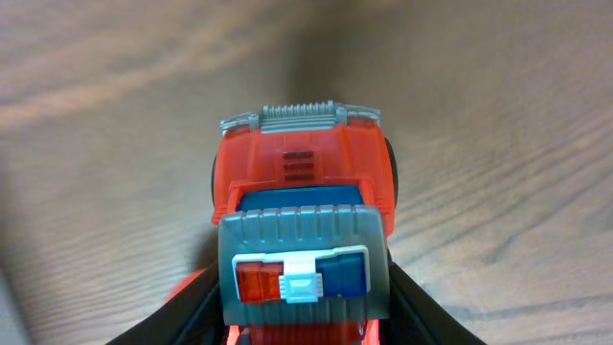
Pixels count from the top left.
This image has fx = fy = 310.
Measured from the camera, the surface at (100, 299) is 22.0 cm away.
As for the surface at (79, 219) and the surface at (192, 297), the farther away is the surface at (79, 219).
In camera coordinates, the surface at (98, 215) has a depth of 21.4 cm.
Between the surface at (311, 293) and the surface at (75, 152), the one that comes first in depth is the surface at (311, 293).
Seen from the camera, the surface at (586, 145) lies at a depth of 19.4 cm.
